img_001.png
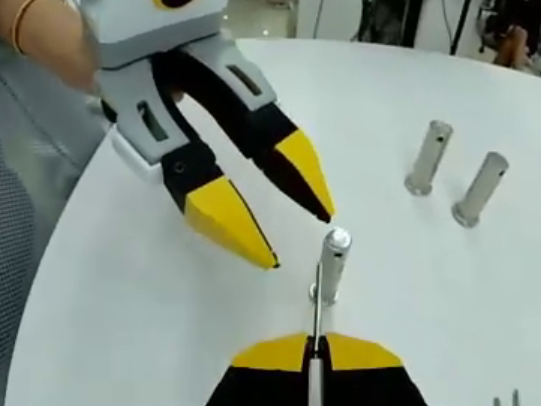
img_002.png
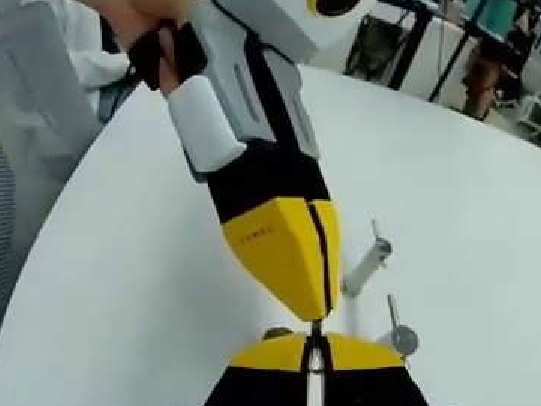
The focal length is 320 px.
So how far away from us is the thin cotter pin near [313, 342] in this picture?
4.3 in
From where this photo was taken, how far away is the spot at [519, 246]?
12.6 in
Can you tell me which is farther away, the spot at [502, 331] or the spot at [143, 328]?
the spot at [502, 331]
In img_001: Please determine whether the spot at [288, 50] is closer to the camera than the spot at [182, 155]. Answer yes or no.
no
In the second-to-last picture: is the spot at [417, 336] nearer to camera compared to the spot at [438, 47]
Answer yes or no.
yes
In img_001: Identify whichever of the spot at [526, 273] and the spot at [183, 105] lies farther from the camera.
the spot at [183, 105]
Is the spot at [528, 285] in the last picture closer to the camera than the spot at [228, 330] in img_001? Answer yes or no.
no
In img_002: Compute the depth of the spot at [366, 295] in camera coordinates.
9.6 in
